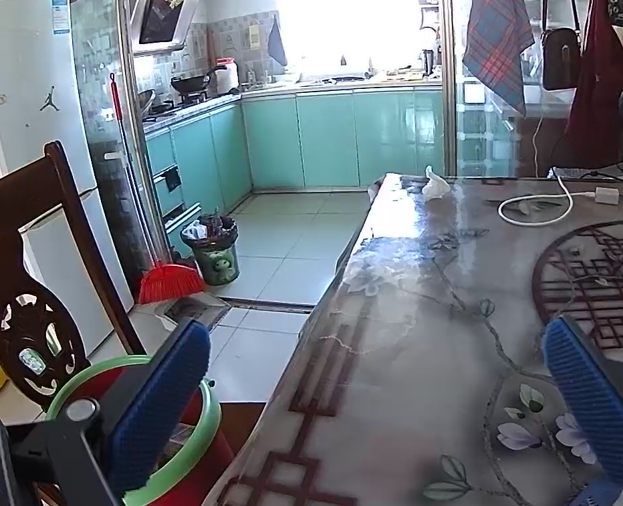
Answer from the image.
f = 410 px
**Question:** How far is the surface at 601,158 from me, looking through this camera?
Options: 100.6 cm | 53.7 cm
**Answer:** 100.6 cm

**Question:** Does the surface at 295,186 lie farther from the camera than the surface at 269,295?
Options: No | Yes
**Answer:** Yes

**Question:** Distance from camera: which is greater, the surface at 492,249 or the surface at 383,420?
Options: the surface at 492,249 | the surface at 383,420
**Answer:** the surface at 492,249

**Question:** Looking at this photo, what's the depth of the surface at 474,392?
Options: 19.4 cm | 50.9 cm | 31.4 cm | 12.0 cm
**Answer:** 31.4 cm

